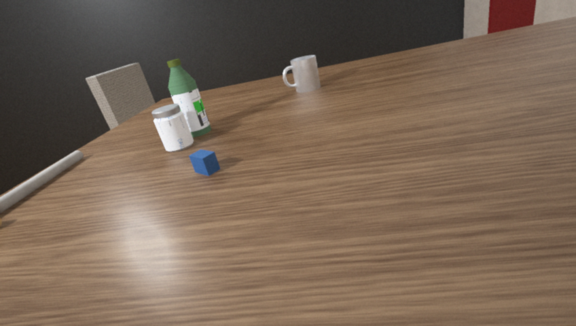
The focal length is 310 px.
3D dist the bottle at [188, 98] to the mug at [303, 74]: 0.36 metres
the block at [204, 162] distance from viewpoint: 0.54 metres
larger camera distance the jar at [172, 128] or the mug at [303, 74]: the mug
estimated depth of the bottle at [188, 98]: 0.74 metres
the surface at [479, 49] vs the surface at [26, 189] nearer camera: the surface at [26, 189]
